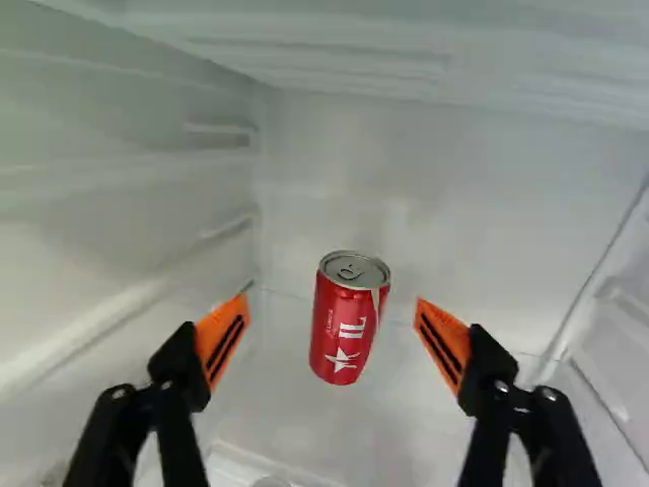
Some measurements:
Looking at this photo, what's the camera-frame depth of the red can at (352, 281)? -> 6.7 in
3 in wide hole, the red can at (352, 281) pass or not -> yes
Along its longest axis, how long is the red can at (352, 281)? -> 4.2 in
